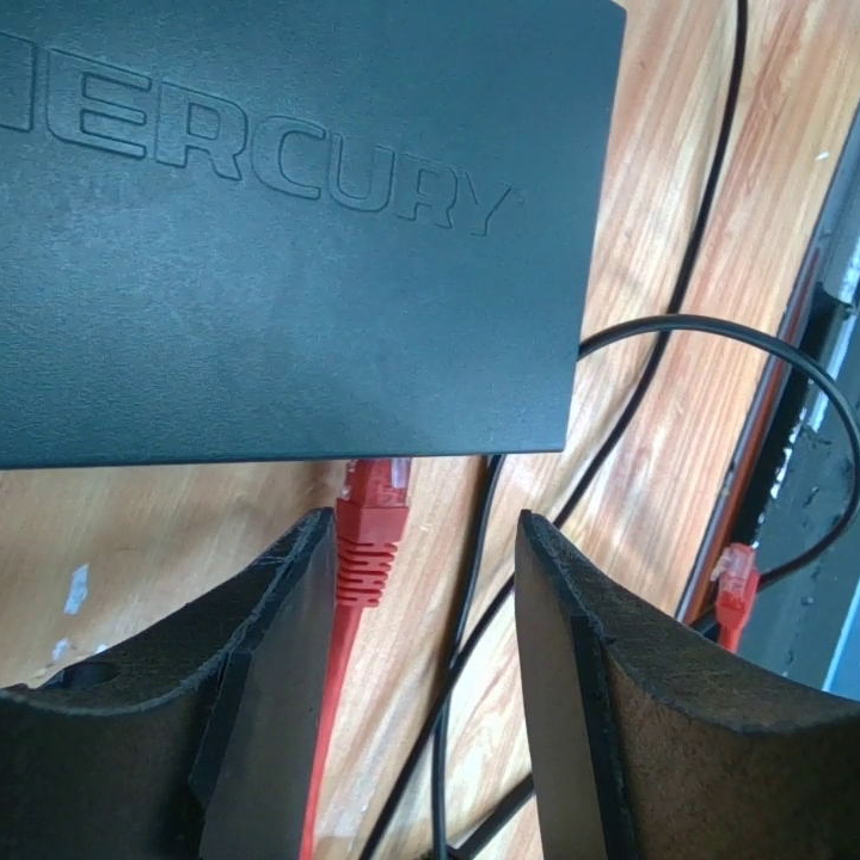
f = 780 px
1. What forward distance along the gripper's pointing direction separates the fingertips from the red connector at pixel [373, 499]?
Approx. 1 cm.
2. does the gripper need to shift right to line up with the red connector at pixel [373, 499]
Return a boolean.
False
